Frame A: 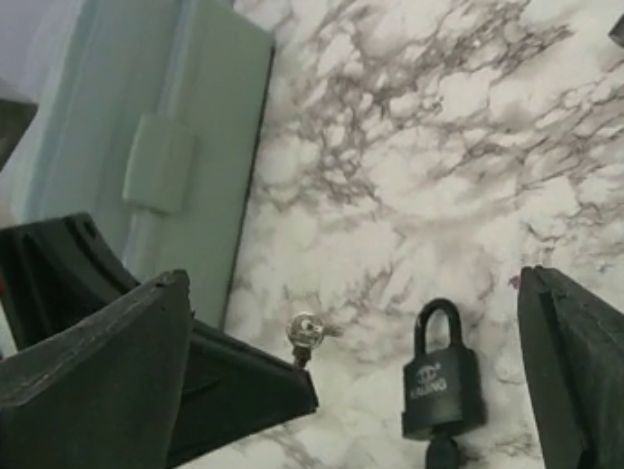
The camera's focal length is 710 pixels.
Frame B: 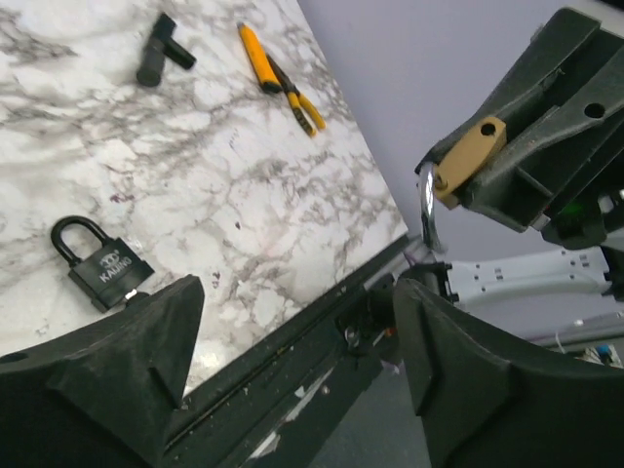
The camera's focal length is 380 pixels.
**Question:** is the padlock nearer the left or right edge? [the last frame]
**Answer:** left

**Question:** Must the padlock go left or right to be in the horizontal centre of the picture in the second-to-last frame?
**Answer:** left

